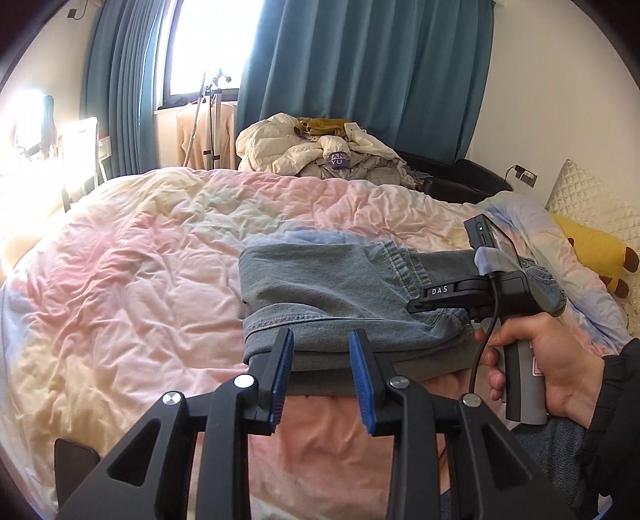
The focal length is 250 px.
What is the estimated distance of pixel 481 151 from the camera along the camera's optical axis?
1411mm

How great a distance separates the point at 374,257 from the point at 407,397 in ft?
1.068

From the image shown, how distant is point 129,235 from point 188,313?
239 mm

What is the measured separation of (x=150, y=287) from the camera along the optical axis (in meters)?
0.294

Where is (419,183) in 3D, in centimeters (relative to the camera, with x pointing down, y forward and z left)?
(-55.6, 135.9, -61.9)

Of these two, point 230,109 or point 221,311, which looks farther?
point 230,109

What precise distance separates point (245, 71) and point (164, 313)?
153.0cm

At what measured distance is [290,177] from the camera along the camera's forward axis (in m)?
0.667

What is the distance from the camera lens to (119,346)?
0.209 m

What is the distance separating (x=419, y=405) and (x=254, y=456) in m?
0.189

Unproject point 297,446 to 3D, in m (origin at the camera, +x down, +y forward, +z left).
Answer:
(0.161, 0.186, 0.021)

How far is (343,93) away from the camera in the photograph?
1264 millimetres

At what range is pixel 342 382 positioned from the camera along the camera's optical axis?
228 mm

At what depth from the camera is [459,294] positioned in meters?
0.204

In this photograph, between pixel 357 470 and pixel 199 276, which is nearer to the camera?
pixel 357 470

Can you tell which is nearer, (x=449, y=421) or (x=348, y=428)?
(x=449, y=421)

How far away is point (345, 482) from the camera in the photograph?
0.168 m

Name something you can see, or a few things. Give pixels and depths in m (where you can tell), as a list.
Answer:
- yellow plush toy (592,248)
- quilted pillow (588,200)
- pastel quilt (132,288): 0.281 m
